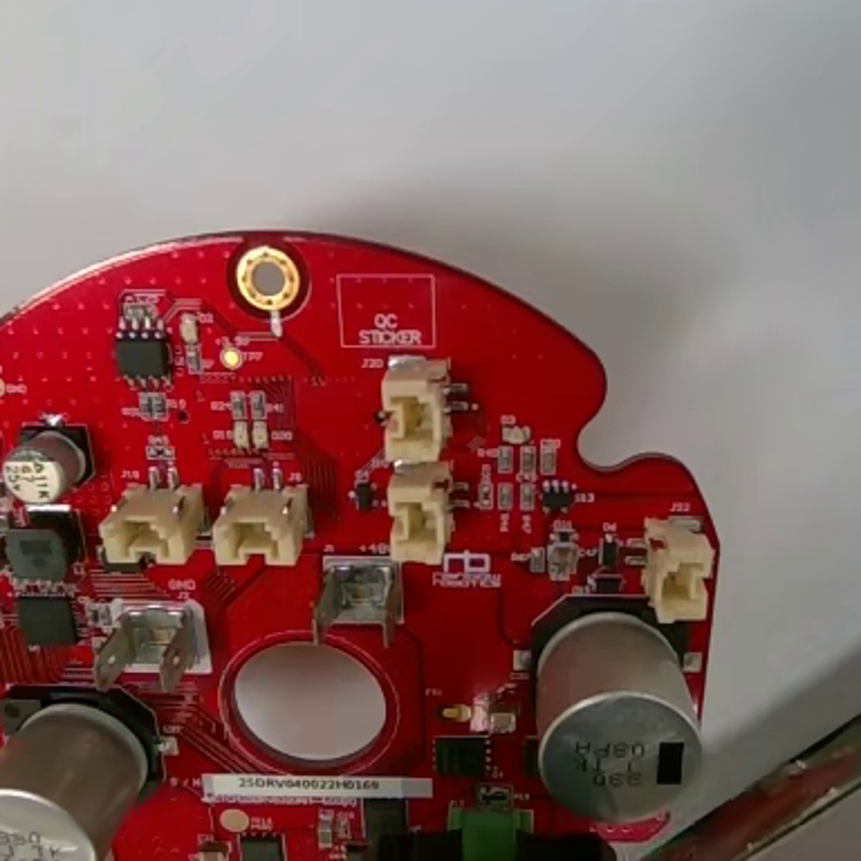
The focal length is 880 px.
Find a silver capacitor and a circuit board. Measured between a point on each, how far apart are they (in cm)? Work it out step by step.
Silver capacitor: at (615, 718), depth ≈ 9.1 cm
Circuit board: at (196, 463), depth ≈ 9.6 cm
Difference in the image plane ≈ 5.2 cm
Depth difference = 9.6 - 9.1 = 0.5 cm
Distance = √(difference in the image plane² + depth difference²) = √(5.2² + 0.5²) = 5.2 cm
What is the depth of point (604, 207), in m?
0.117
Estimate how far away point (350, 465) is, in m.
0.096
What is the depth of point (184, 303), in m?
0.089
